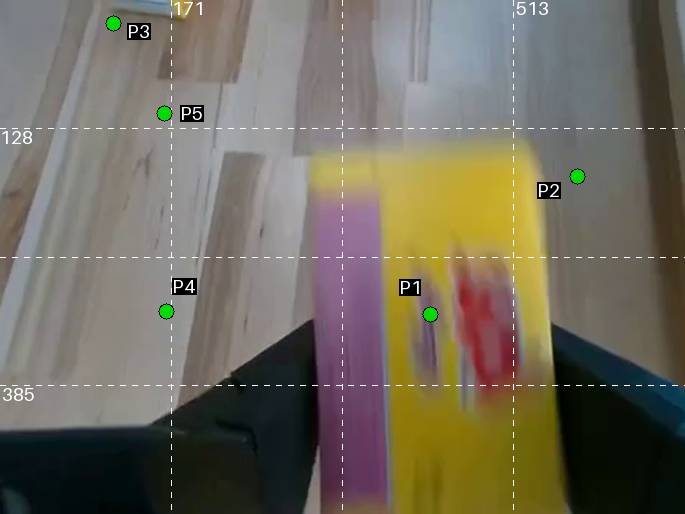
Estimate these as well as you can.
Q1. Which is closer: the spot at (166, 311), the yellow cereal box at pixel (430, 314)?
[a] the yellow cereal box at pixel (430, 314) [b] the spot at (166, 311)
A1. [a]

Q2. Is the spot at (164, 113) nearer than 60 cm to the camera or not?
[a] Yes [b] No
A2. [a]

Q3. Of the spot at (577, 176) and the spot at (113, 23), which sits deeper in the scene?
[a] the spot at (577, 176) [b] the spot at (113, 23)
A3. [b]

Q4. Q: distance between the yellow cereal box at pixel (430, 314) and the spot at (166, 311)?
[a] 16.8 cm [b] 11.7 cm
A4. [a]

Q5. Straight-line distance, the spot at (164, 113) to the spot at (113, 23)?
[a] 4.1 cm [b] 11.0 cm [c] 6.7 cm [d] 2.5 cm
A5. [c]

